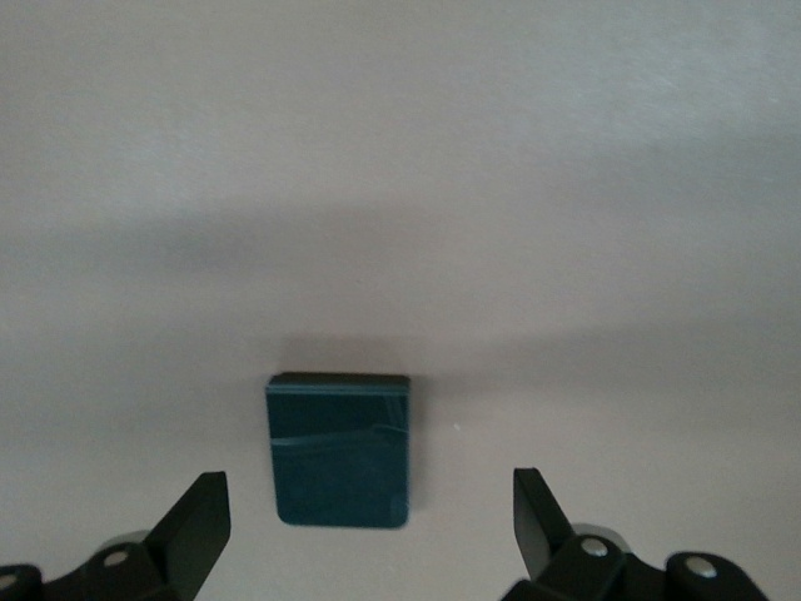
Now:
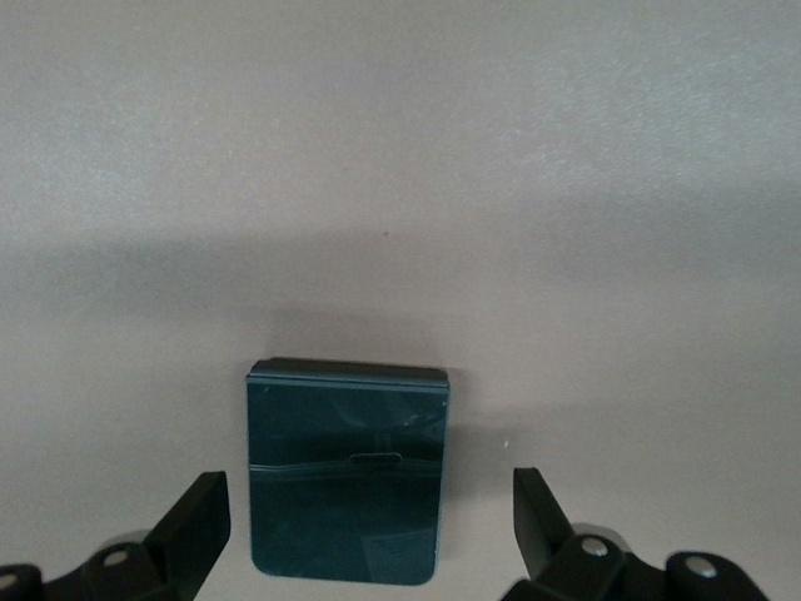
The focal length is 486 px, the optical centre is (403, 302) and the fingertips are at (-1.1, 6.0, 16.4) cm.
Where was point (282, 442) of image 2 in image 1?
[294, 430]
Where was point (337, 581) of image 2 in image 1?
[340, 528]
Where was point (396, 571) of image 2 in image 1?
[381, 520]
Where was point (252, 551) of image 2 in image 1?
[277, 508]
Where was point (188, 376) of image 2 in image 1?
[222, 386]
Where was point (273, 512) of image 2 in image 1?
[290, 479]
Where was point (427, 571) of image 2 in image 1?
[403, 519]
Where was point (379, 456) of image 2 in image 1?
[366, 434]
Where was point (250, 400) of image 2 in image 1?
[269, 404]
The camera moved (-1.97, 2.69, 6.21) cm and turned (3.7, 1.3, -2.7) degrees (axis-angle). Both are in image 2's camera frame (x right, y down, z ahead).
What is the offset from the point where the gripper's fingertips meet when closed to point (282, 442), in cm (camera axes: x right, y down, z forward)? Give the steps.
Same point in image 1: (294, 430)
Lens distortion: small, but the shift is too small to rely on once the turn is undone
Depth by eye ~ 16.7 cm
Right of the camera = (x - centre x) * depth / focal length = (282 - 403) * 16.7 / 486 = -4.2 cm
Down from the camera = (y - centre y) * depth / focal length = (442 - 302) * 16.7 / 486 = 4.8 cm
Offset = (right, down, depth) - fingertips = (-4.2, 4.8, 16.7) - (-1.1, 6.0, 16.4) = (-3.1, -1.2, 0.3) cm
Between the fingers? maybe
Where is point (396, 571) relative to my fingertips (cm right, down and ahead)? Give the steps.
Same point in image 1: (381, 520)
Lens distortion: small
Without the rotation = (381, 520) rotated by (-3.7, -1.3, 2.7) degrees = (358, 558)
Shift in x = 358 - 396 = -38 px
Pixels from centre = 358 - 403 = -45 px
Depth = (focal length * move right - pixels from centre * move ahead) / shift = (486 * (-1.97) - (-45) * 6.21) / (-38) = (-957.42 - (-279.45)) / (-38) = -677.97 / (-38) = 17.8 cm
Right of the camera ~ -0.3 cm
Down from the camera ~ 10.0 cm
Offset = (right, down, depth) - fingertips = (-0.3, 10.0, 17.8) - (-1.1, 6.0, 16.4) = (0.8, 4.0, 1.4) cm
Between the fingers? no
